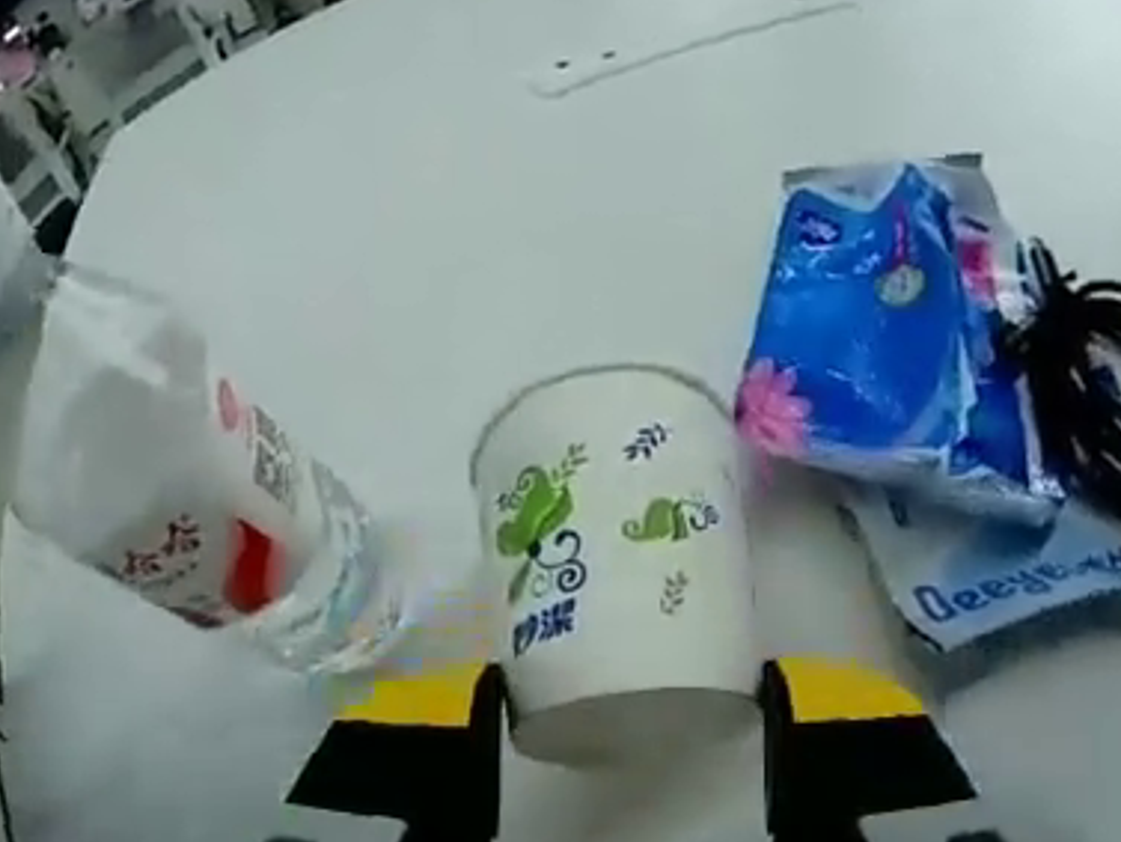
With respect to the camera, is the paper cup at column 608, row 483 moved farther or closer when it's brought to the blue plastic packet at column 881, row 382?
farther
In this wrist photo, which way must the blue-and-white packet at column 958, row 575 be shifted sideways to sit at the horizontal centre?
left
In the picture, would the blue-and-white packet at column 958, row 575 be moved right or left to get to the paper cup at column 608, row 483?
left
Relative to the photo, should the blue plastic packet at column 881, row 382 be pushed down or up so it arrives at the blue-and-white packet at column 958, row 575?
down
Is the paper cup at column 608, row 483 less broad than 0.09m?
yes
quick one: does the paper cup at column 608, row 483 move right or left to get to the blue plastic packet at column 881, row 382?
right
